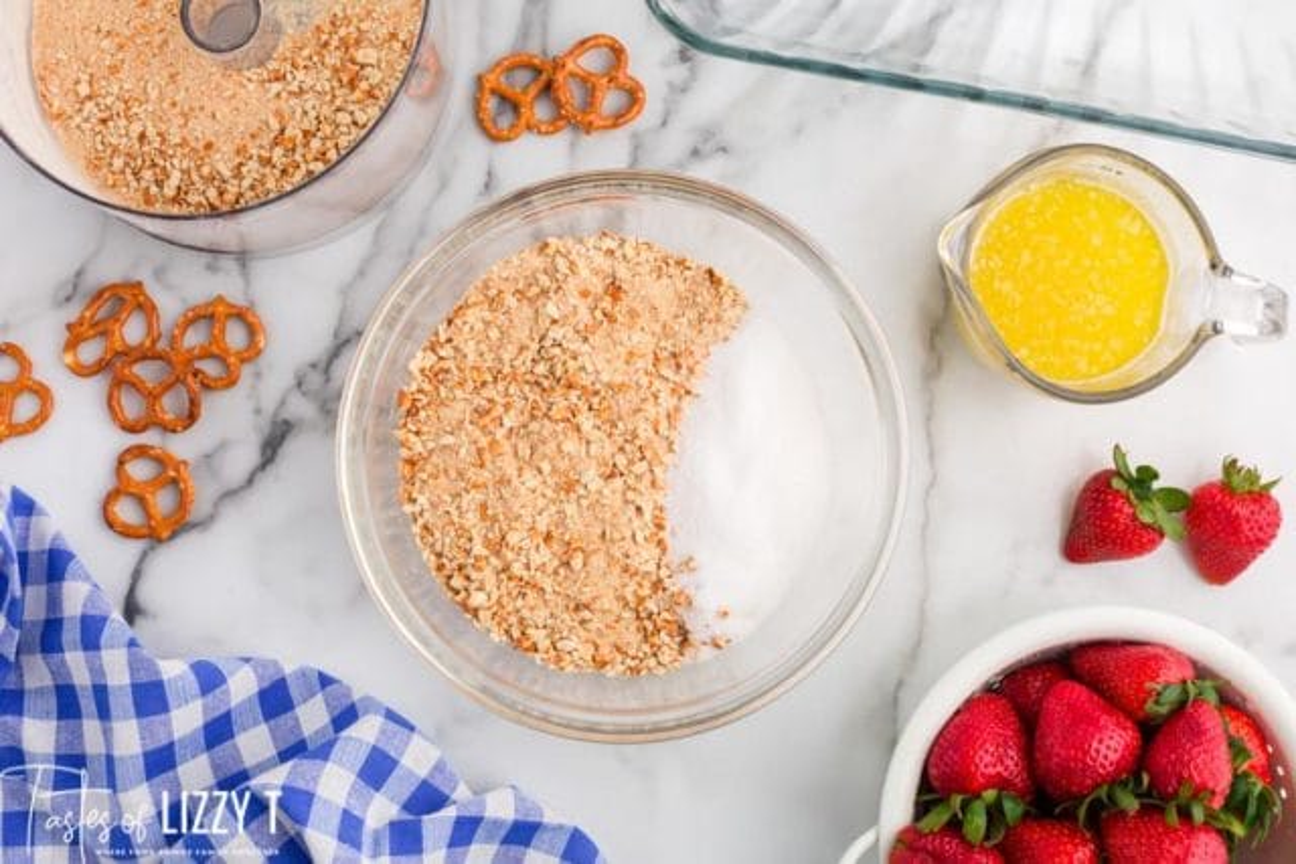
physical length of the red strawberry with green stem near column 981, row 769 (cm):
5.1
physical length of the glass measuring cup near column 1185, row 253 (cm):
12.7
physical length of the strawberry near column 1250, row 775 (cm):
4.6
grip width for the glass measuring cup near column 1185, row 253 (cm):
8.7
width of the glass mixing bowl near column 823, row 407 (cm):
20.9
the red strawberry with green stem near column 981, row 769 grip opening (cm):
3.5
